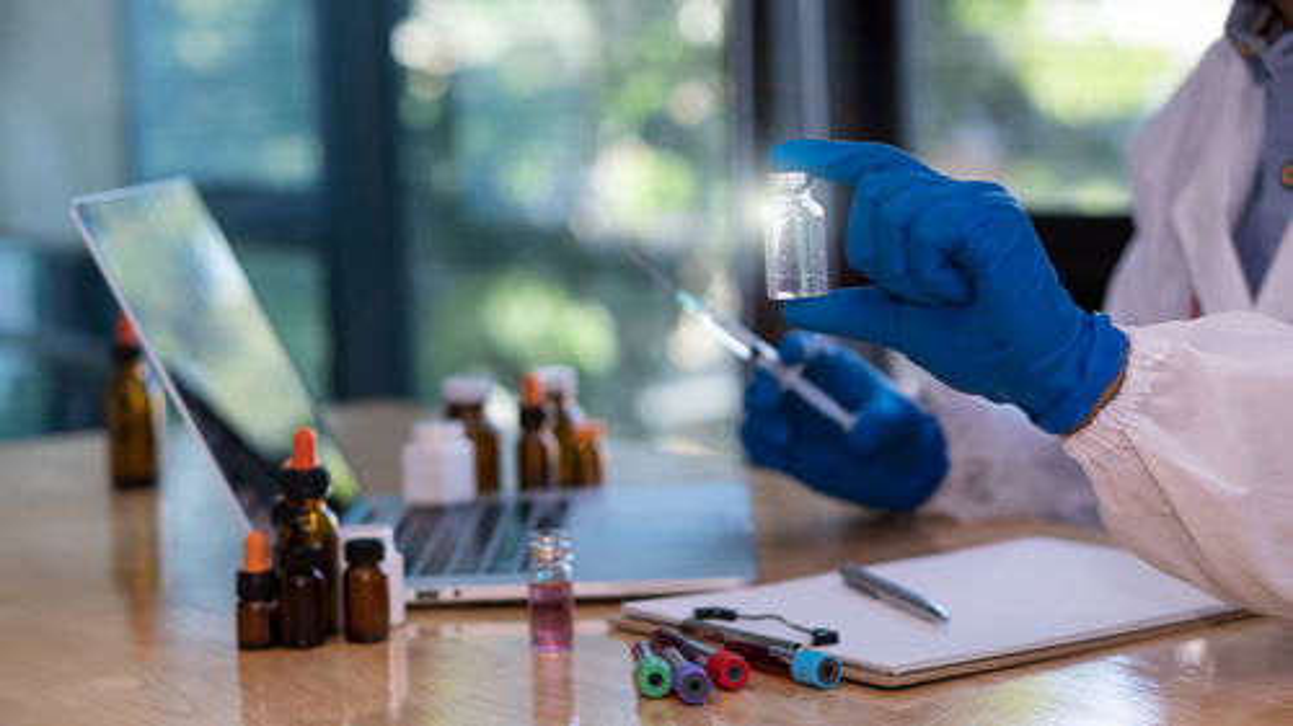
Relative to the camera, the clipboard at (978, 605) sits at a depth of 1028 millimetres.
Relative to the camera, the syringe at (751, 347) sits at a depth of 1194 millimetres.
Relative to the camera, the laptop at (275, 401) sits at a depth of 1244 millimetres.
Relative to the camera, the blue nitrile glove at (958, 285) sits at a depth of 957 millimetres.
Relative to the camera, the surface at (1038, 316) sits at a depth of 950 millimetres.
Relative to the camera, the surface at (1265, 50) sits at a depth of 1208 millimetres.
